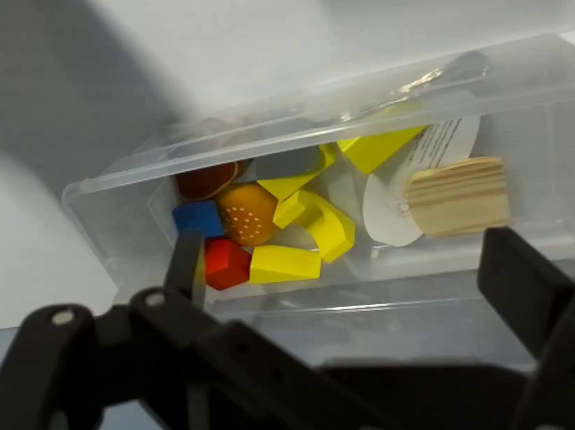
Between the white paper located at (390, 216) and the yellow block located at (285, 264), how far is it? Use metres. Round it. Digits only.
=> 0.09
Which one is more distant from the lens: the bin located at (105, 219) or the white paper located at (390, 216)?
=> white paper
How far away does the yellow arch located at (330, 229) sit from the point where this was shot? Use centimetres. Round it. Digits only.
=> 40
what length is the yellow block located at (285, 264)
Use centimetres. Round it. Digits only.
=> 6
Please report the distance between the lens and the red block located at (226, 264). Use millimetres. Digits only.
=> 408
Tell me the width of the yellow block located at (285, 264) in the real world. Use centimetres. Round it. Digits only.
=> 3
